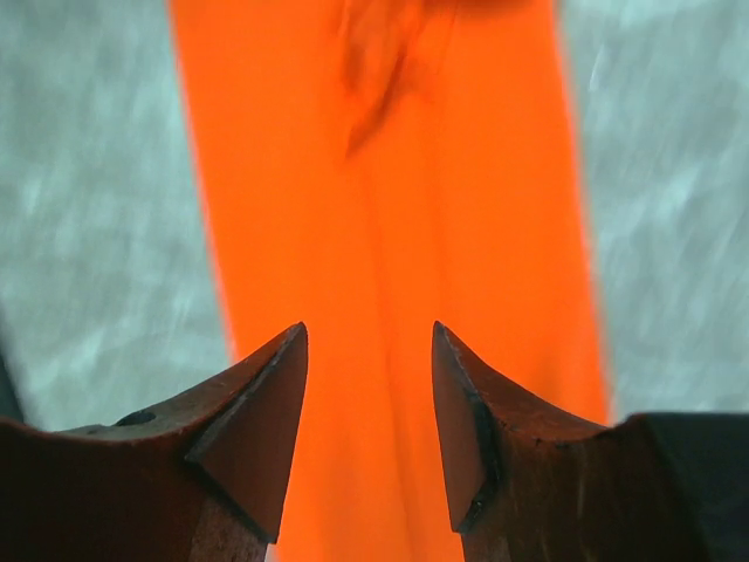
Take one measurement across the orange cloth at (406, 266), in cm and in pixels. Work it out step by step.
Actual size ≈ 22.9 cm
Endpoints: (223, 294), (581, 240)
Size in pixels = √((581 − 223)² + (294 − 240)²) = 362 px
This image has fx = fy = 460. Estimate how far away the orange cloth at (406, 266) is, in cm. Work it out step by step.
Distance = focal length × actual size ÷ size in pixels = 460 × 22.9 ÷ 362 = 29.1 cm
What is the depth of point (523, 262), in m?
0.287
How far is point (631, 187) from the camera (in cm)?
28.5
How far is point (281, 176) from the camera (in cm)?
28.5
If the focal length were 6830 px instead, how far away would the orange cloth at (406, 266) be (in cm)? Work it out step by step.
Distance = focal length × actual size ÷ size in pixels = 6830 × 22.9 ÷ 362 = 432.1 cm
